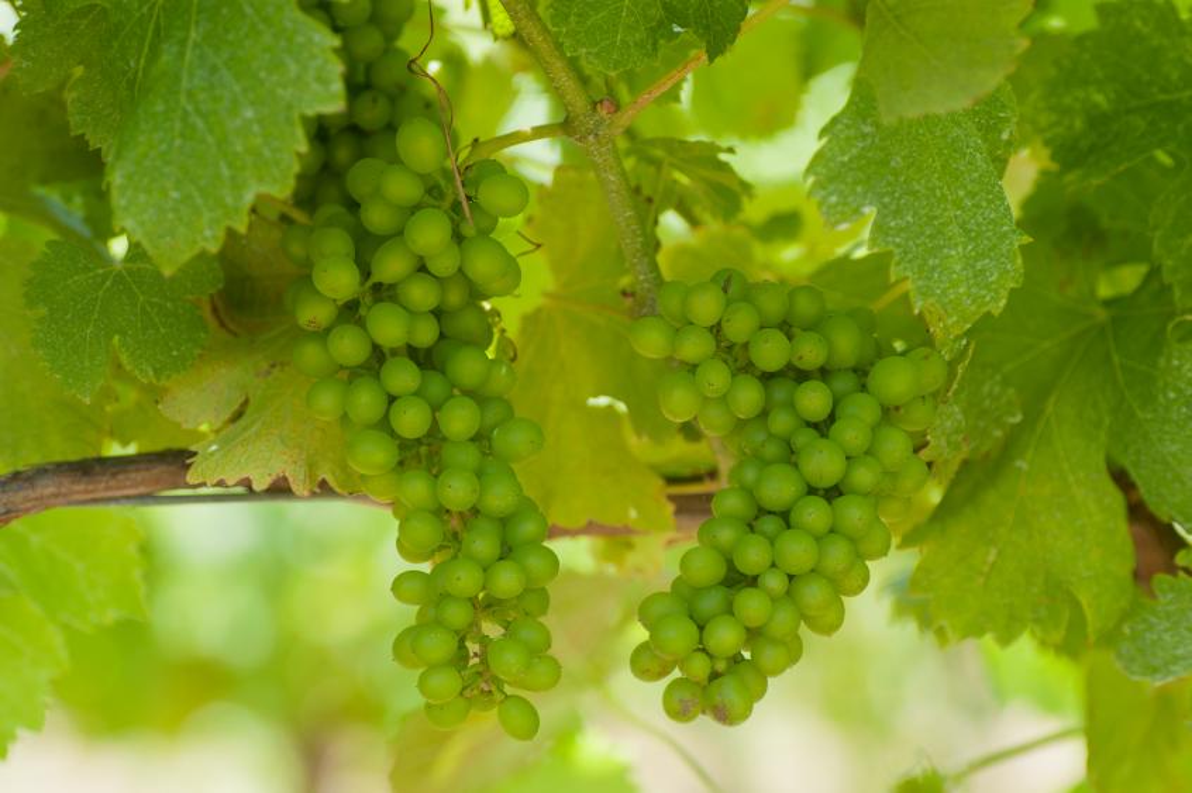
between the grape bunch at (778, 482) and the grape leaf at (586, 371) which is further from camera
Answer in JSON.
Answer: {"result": "grape leaf"}
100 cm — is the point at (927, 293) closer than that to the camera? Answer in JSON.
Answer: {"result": true}
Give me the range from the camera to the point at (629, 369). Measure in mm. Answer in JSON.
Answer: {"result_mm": 767}
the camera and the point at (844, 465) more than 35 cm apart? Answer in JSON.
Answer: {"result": true}
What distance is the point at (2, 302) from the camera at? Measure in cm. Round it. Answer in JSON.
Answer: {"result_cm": 71}
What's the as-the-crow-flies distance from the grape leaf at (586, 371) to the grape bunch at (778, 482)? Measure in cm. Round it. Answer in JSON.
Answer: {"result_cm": 17}
